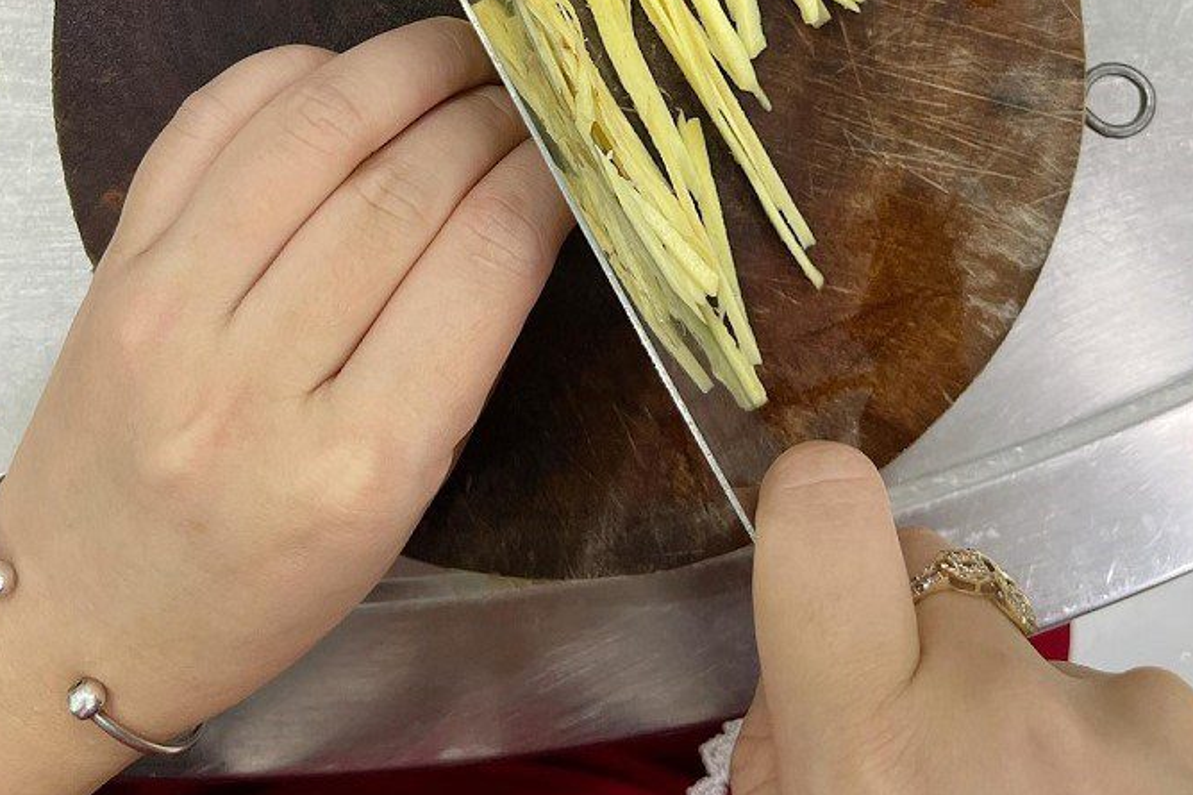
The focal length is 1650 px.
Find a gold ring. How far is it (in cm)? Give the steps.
Position in the image: (976, 585)
Opposite edges: (929, 565), (1034, 610)
Size in pixels = √((1034 - 929)² + (610 - 565)²) = 114 px
Physical size ≈ 2.2 cm
Distance = focal length · physical size / size in pixels = 1650 · 2.2 / 114 = 31.8 cm
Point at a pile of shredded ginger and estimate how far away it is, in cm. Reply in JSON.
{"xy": [706, 50], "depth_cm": 40.6}
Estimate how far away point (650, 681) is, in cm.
42.6
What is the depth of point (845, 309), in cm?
40.3
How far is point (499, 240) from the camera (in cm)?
35.4
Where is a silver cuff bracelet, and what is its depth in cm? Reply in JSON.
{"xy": [81, 688], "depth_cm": 35.0}
